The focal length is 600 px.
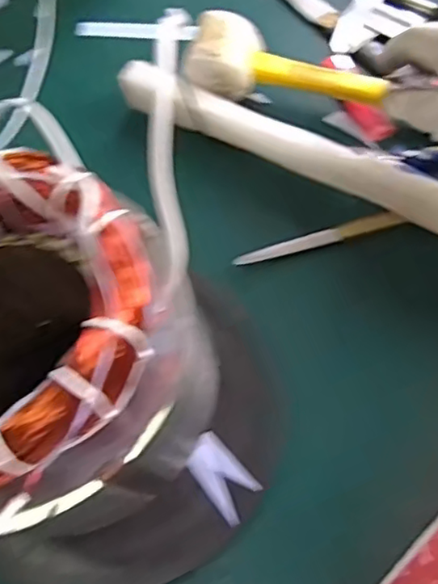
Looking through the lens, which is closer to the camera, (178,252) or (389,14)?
(178,252)

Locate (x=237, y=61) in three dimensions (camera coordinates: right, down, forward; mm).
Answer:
(14, -166, 431)

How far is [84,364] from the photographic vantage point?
0.699 ft

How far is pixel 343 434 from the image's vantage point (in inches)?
15.40

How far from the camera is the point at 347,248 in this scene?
40.3 cm

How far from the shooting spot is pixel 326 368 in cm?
40.0

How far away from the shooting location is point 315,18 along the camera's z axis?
19.03 inches

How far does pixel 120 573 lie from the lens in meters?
0.341

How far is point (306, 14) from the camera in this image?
48.3cm

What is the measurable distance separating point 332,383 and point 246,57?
0.242m

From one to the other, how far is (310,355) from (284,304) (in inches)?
1.51

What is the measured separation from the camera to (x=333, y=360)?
400 millimetres

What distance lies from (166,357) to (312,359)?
0.516 feet

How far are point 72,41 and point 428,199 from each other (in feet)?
1.043

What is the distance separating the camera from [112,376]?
0.220m

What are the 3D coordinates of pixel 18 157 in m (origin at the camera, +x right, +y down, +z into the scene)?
(-0.080, -0.055, 0.257)

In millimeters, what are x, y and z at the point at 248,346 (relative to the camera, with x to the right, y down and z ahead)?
(21, 36, 398)

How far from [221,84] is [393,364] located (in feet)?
0.754

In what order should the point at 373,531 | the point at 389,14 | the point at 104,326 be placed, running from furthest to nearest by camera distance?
1. the point at 389,14
2. the point at 373,531
3. the point at 104,326

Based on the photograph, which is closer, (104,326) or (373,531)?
(104,326)

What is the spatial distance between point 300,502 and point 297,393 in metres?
0.067

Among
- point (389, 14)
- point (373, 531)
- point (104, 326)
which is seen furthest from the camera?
point (389, 14)

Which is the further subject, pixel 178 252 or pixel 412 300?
pixel 412 300
